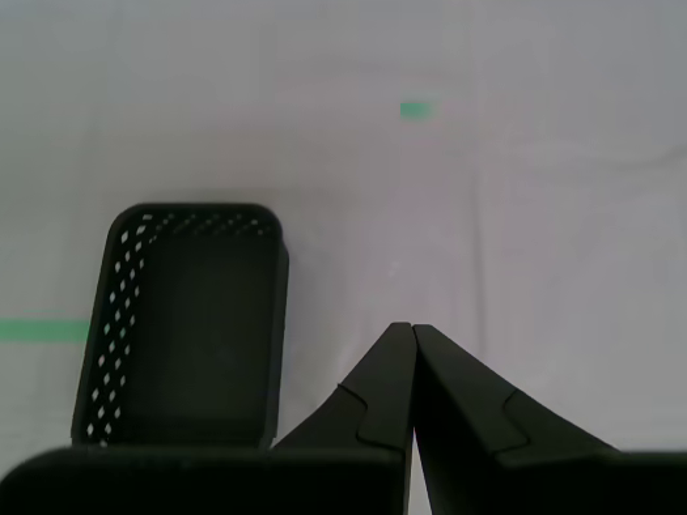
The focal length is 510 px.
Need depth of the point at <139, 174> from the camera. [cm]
47
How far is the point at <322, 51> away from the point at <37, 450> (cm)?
42
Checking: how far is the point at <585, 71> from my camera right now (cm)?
45
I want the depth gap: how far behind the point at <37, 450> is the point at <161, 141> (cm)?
7
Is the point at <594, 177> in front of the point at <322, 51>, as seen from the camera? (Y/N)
Y
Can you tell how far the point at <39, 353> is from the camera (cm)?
43
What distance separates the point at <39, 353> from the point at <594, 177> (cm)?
49
